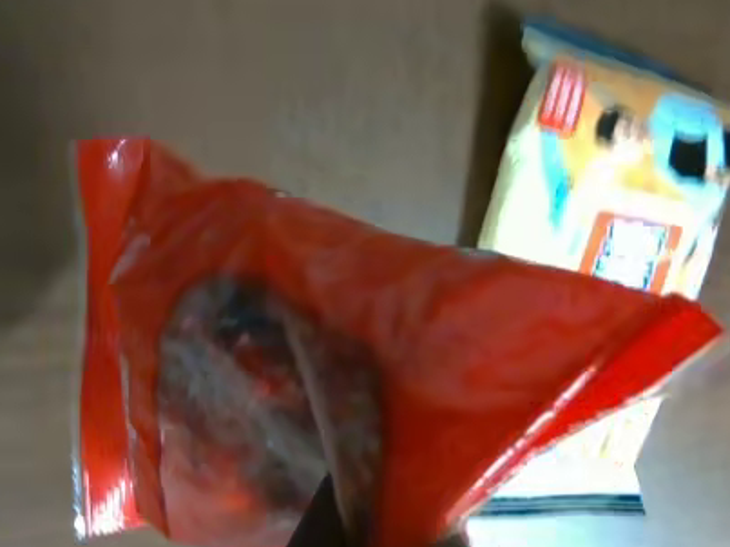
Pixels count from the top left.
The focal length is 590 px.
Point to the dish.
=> I'd need a view that shows the dish, and this one doesn't.
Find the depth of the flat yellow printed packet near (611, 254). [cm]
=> The depth is 26.9 cm.
